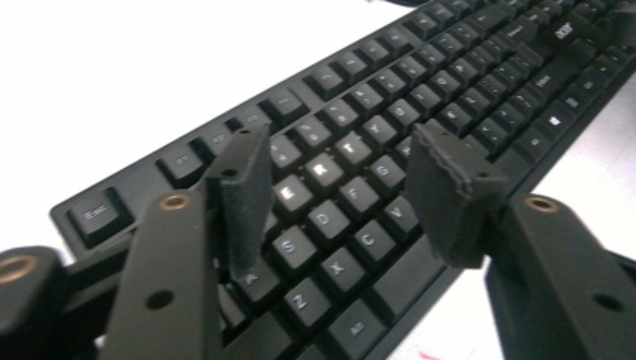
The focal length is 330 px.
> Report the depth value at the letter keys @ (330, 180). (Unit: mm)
Roughly 146 millimetres
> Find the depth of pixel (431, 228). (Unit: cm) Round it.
Roughly 9 centimetres
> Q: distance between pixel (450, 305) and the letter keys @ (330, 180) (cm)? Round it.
Roughly 8 centimetres
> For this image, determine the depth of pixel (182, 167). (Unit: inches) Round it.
Roughly 5 inches
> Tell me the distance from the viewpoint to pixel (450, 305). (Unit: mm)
Roughly 148 millimetres
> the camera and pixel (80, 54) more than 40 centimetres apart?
No
